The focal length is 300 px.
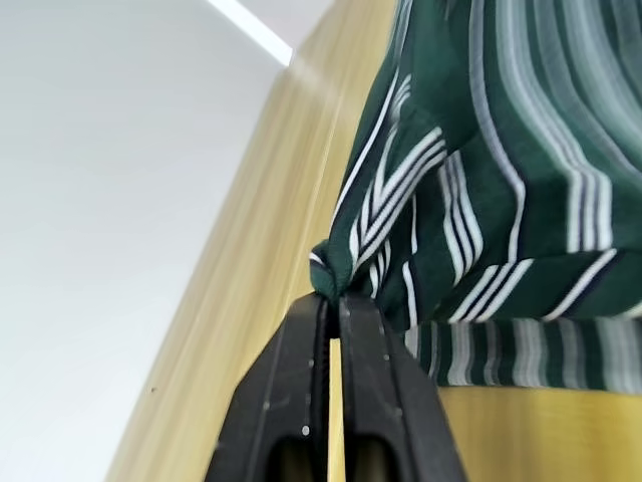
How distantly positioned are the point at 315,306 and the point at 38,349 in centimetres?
55.2

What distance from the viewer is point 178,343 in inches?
20.63

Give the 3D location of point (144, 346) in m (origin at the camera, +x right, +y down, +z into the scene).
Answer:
(-0.315, 0.149, 0.529)

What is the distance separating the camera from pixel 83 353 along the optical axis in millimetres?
467

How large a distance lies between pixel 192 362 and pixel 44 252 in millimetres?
279

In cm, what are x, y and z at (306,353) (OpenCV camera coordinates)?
(-0.4, 2.0, 6.5)

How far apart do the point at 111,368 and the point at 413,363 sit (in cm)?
57.9

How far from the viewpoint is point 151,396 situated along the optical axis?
49.9 centimetres

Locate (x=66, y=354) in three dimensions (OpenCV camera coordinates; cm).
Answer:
(-38.7, 14.0, 45.2)

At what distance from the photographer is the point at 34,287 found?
44.4cm

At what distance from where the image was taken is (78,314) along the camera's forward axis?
47.2cm

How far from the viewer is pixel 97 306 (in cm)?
49.2

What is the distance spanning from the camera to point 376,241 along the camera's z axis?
0.105 m

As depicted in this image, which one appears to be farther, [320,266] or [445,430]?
[320,266]

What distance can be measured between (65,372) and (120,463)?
0.161 m

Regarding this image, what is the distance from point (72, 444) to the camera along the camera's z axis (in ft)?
1.434

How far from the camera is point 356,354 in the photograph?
63mm

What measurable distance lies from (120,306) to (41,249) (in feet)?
0.455

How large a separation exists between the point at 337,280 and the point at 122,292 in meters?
0.561

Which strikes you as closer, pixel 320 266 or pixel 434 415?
pixel 434 415
